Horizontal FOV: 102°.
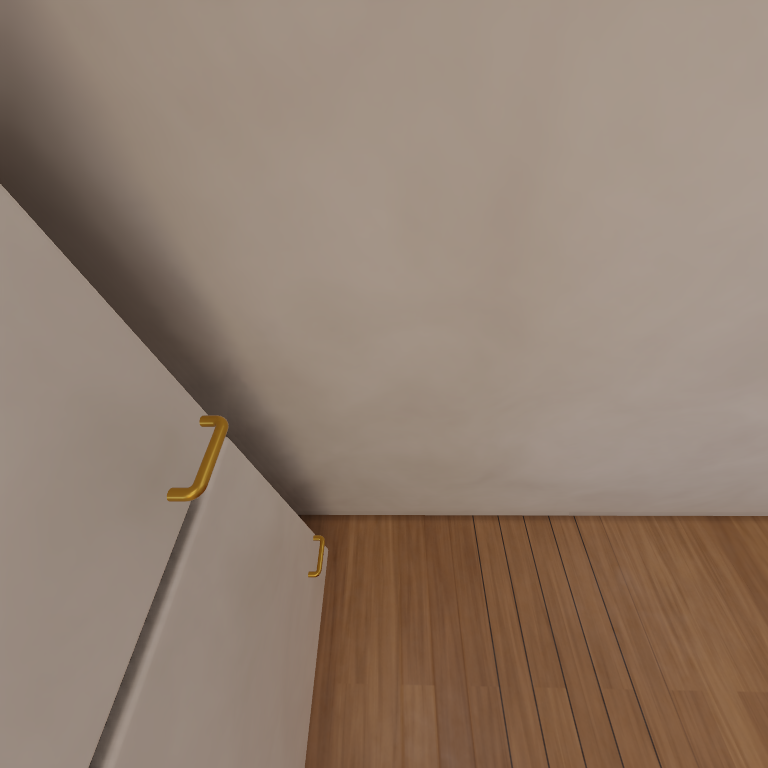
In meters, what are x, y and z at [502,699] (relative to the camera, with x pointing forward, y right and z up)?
(1.305, 0.498, -1.326)

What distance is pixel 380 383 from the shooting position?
81.1cm

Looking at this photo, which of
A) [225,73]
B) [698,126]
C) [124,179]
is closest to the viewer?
[225,73]

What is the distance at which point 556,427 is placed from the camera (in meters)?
0.979

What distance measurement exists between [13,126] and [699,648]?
260.3 cm

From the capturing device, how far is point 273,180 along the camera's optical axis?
1.452 feet

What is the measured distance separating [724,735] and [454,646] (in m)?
1.056

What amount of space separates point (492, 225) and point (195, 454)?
0.620 meters

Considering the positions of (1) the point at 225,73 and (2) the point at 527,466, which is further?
(2) the point at 527,466

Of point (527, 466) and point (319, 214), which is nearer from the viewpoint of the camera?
point (319, 214)

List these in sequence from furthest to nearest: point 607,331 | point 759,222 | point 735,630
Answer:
point 735,630, point 607,331, point 759,222

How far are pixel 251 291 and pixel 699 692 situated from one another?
2263mm

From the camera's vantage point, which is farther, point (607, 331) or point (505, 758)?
point (505, 758)

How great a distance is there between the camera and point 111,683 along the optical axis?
1.223 feet

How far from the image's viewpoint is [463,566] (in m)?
1.606

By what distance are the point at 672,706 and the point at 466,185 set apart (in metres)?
2.104

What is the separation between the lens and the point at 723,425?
37.70 inches

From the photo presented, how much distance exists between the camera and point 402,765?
1.204m

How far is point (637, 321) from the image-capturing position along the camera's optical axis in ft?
2.092

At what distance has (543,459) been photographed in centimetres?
116.6

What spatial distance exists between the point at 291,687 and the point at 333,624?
0.503 meters

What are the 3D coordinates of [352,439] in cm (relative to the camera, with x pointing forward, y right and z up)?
(105.7, -10.7, -18.9)

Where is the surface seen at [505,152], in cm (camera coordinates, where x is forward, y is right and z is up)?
(41.3, 16.2, 30.8)
